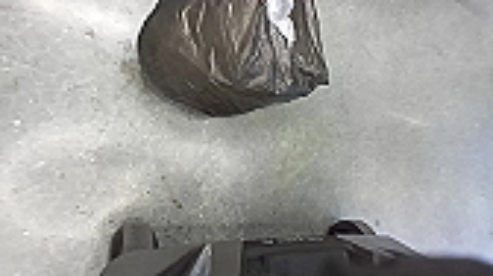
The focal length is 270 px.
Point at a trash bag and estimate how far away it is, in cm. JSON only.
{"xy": [230, 63], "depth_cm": 43.4}
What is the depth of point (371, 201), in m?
0.94
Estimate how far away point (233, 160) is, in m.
0.68
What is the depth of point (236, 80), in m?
0.45
